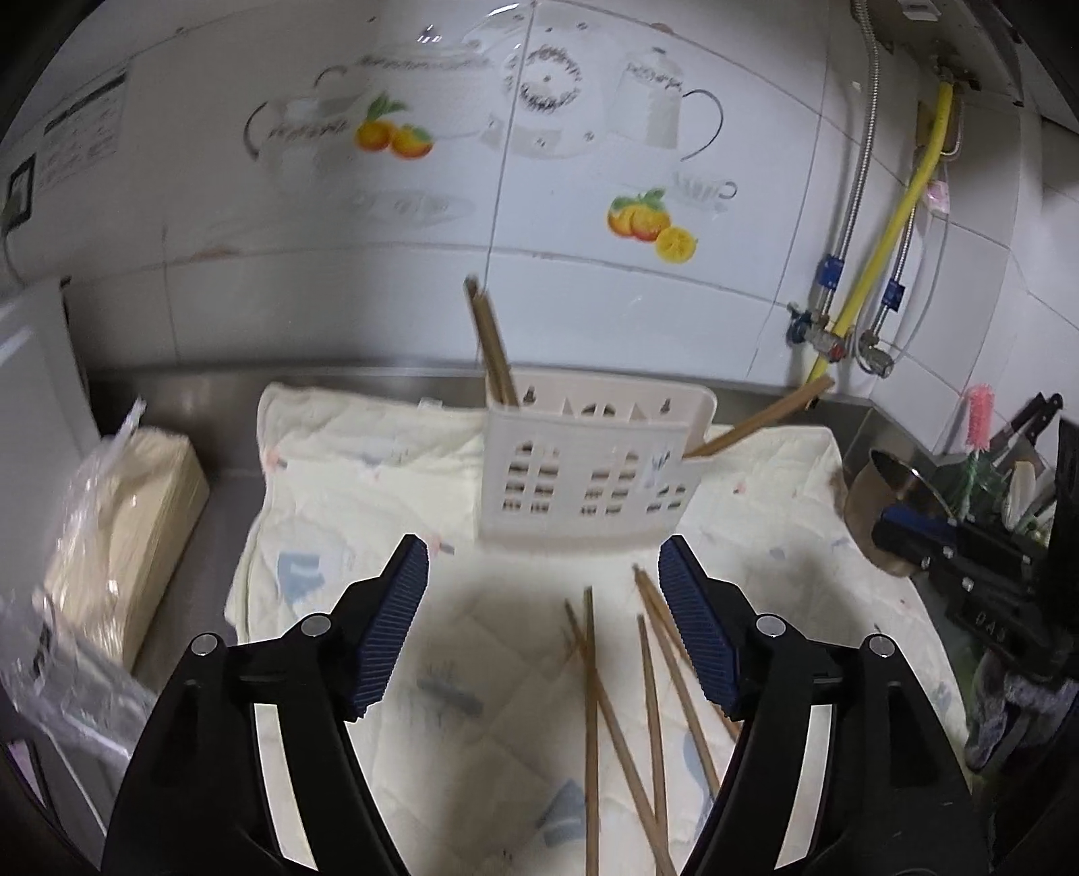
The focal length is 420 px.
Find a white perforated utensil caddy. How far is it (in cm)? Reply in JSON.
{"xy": [587, 472], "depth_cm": 30.6}
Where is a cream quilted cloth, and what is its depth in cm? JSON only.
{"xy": [351, 499], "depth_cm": 34.5}
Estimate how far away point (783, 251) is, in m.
0.382
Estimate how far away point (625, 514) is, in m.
0.341
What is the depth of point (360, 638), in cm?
7.0
